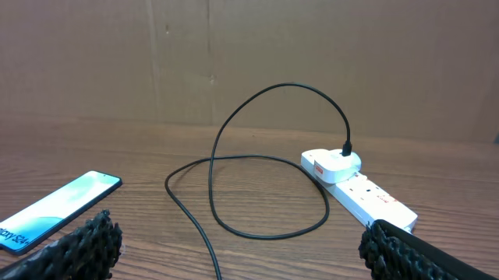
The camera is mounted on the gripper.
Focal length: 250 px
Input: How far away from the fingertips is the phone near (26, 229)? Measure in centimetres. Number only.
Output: 37.0
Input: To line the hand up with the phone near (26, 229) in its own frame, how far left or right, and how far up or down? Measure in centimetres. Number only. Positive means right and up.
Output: [-28.3, -16.7]
